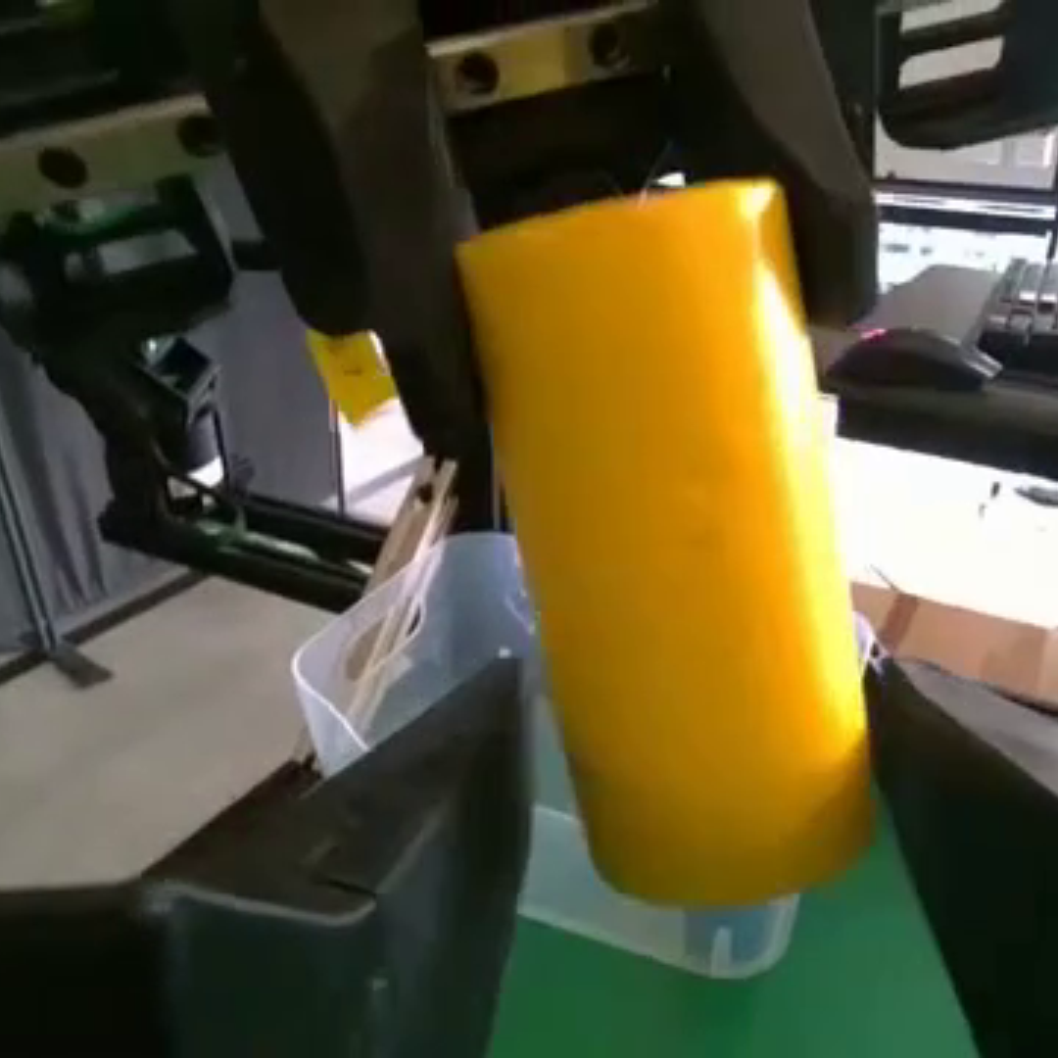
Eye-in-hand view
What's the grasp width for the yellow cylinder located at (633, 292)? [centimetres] 2.8
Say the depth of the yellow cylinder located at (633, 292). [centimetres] 7.5
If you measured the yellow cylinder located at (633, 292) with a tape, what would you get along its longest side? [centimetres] 6.4
